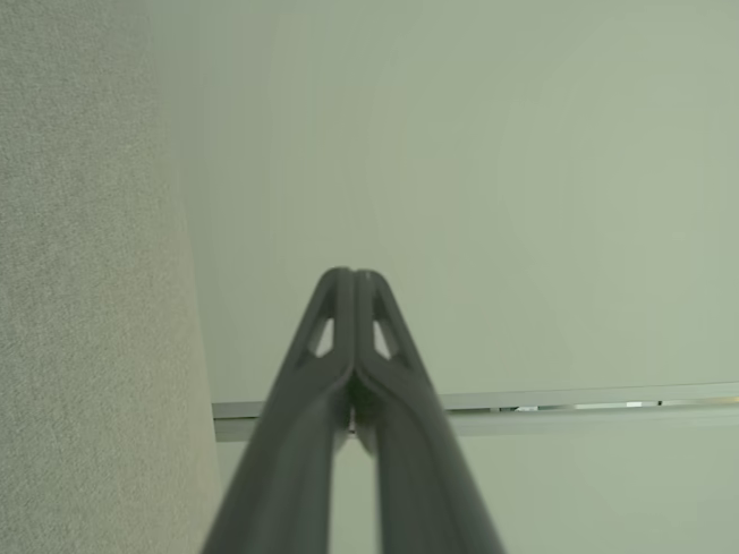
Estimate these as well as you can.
> Which is further into the scene, the point at (674, 236) or the point at (200, 359)?
the point at (674, 236)
> Measure the wall near (571, 96) to the point at (492, 271), straight line.
0.293 m
> In this picture, how far from the camera is the wall near (571, 96)?
0.848 m
> How far away from the viewer does the point at (351, 207) sit?
0.879 m
> Measure the point at (200, 359) to the point at (733, 334), straight line.
0.887 m
> How far would I have to move to get from the point at (602, 204) to the point at (351, 207) in a straight line?
0.396 m
